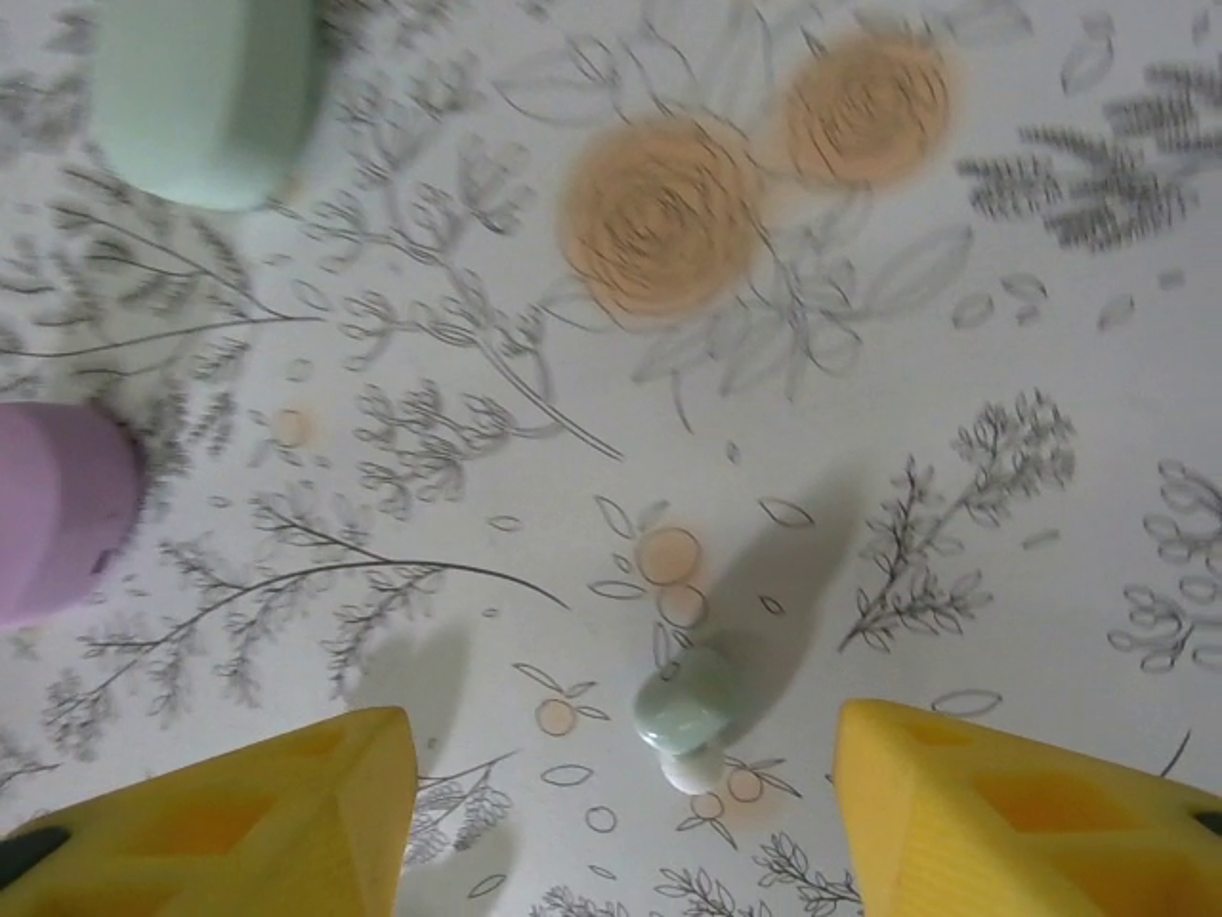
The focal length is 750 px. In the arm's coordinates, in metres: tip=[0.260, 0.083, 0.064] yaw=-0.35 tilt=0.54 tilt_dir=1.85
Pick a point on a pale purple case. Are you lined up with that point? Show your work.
Pale purple case: pixel (69, 469)
Spot straight below the gripper: (706, 647)
Error right in the image: about -0.143 m
Error up in the image: about 0.035 m
Image right, in the arm's axes = (cos(yaw), sin(yaw)) = (cos(-0.35), sin(-0.35)) = (0.939, -0.343)
Image up, in the arm's axes = (-sin(yaw), cos(yaw)) = (0.343, 0.939)
Move = error right * image right + error up * image up = -0.143 * (0.939, -0.343) + 0.035 * (0.343, 0.939) = (-0.122, 0.082) m
Target = tip + move = (0.260, 0.083) + (-0.122, 0.082) = (0.138, 0.165) m
Length of the move = sqrt((-0.122)^2 + 0.082^2) = 0.147 m
Lined up (within 0.02 m)? 0.147 >= 0.02, so no
